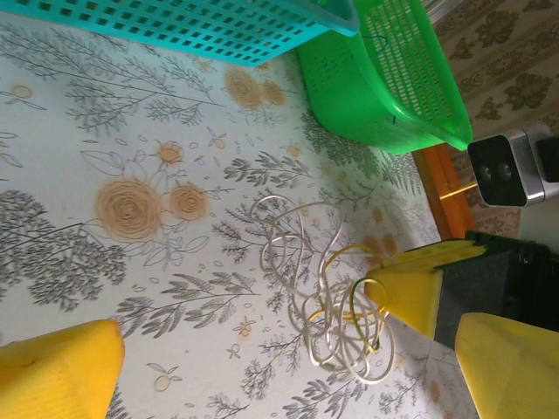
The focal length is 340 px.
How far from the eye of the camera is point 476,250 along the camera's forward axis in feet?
0.591

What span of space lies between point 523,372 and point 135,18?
26.8 centimetres

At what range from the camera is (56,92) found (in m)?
0.206

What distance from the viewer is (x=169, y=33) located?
0.818 feet

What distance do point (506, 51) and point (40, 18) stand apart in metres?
0.734

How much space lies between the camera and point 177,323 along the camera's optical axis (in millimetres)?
207

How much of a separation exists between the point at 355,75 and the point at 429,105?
233mm

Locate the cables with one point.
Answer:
(319, 289)

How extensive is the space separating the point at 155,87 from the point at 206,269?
143 mm

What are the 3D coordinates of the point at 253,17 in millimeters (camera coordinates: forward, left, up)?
(247, 21, 141)

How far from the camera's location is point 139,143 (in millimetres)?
232

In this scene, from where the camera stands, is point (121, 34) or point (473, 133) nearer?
point (121, 34)

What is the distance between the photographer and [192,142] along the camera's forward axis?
10.35 inches

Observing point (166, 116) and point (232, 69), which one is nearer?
point (166, 116)

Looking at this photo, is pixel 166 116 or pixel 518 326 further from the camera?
pixel 166 116

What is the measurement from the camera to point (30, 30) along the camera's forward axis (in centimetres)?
20.9

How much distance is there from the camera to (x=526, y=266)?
16.8 centimetres

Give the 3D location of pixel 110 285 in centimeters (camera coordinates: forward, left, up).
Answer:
(18.9, 9.6, -4.2)
